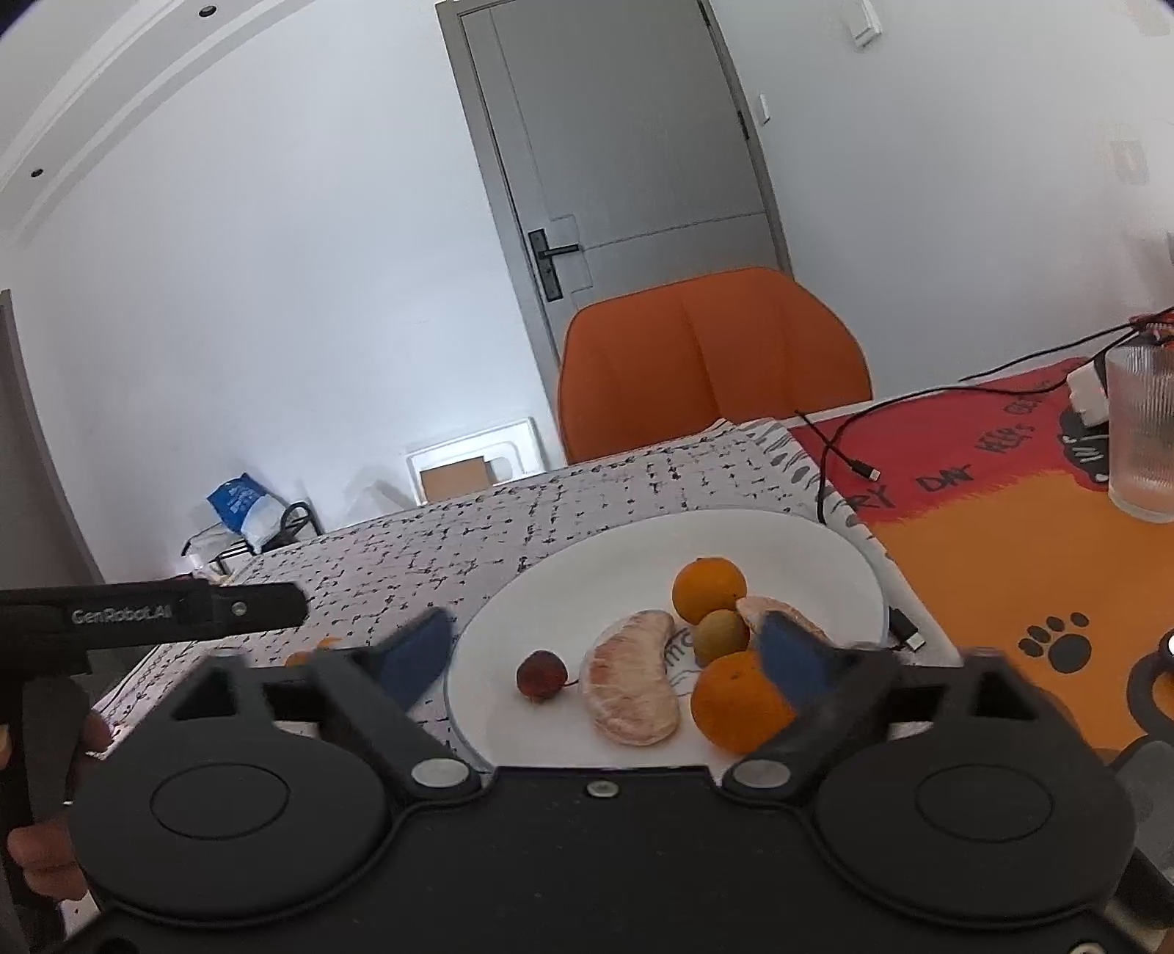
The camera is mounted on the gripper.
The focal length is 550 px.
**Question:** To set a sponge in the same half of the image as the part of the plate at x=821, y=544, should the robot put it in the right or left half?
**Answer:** right

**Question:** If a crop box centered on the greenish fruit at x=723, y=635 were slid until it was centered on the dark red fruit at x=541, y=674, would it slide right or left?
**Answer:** left

